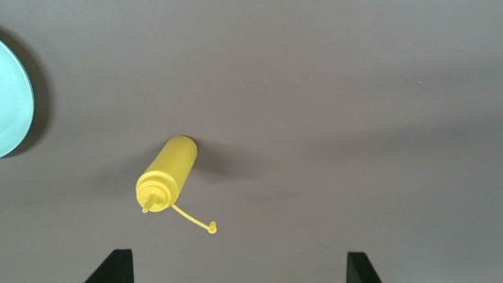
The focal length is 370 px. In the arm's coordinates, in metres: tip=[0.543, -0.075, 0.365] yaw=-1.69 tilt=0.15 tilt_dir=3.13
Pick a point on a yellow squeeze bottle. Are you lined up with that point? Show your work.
Yellow squeeze bottle: pixel (158, 187)
Spot straight below the gripper: (252, 101)
Error right in the image ≈ -0.102 m
Error up in the image ≈ -0.066 m
Image right, in the arm's axes = (cos(yaw), sin(yaw)) = (cos(-1.69), sin(-1.69)) = (-0.119, -0.993)
Image up, in the arm's axes = (-sin(yaw), cos(yaw)) = (0.993, -0.119)
Move = error right × image right + error up × image up = -0.102 × (-0.119, -0.993) + (-0.066) × (0.993, -0.119) = (-0.053, 0.109) m
New position = tip + move = (0.543, -0.075) + (-0.053, 0.109) = (0.490, 0.034) m
Length of the move = √((-0.053)² + 0.109²) = 0.121 m
Lined up (within 0.02 m)? 0.121 ≥ 0.02, so no
